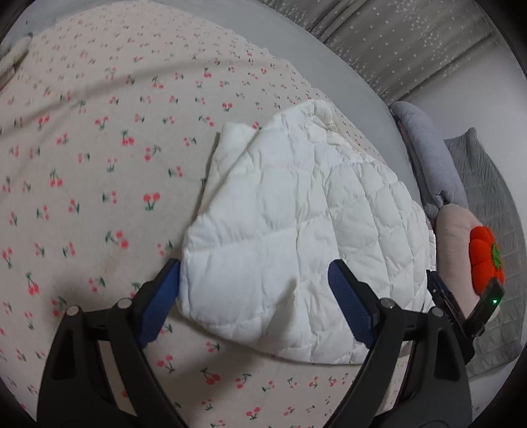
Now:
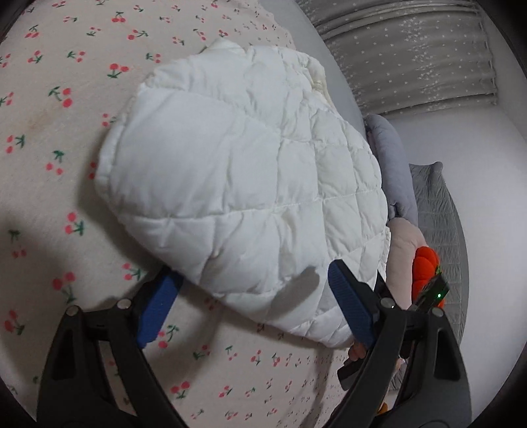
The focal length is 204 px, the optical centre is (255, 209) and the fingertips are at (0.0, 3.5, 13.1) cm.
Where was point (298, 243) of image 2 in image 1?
[321, 308]
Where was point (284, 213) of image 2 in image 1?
[309, 286]
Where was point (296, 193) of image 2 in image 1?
[317, 267]
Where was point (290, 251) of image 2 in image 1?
[316, 315]
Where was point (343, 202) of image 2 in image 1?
[364, 256]
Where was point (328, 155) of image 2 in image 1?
[345, 218]
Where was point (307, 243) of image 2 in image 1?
[329, 305]
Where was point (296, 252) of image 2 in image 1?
[321, 316]
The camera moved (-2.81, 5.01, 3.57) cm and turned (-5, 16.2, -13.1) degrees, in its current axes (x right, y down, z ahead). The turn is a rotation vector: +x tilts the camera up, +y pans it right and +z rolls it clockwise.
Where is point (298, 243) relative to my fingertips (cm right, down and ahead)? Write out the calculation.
Match in image 1: (321, 308)
Lens distortion: too large to triangulate
Estimated depth ≈ 11.5 cm
Right of the camera = (x - centre x) * depth / focal length = (298 - 255) * 11.5 / 204 = 2.4 cm
Down from the camera = (y - centre y) * depth / focal length = (243 - 209) * 11.5 / 204 = 1.9 cm
From the fingertips = (right, down, depth) - fingertips = (2.4, 1.9, 11.5) - (0.0, 3.5, 13.1) = (2.4, -1.6, -1.6) cm
Between the fingers? no
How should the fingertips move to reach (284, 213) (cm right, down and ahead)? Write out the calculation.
Match in image 1: (309, 286)
Lens distortion: too large to triangulate
Estimated depth ≈ 11.4 cm
Right of the camera = (x - centre x) * depth / focal length = (284 - 255) * 11.4 / 204 = 1.6 cm
Down from the camera = (y - centre y) * depth / focal length = (213 - 209) * 11.4 / 204 = 0.2 cm
From the fingertips = (right, down, depth) - fingertips = (1.6, 0.2, 11.4) - (0.0, 3.5, 13.1) = (1.6, -3.3, -1.7) cm
Between the fingers? no
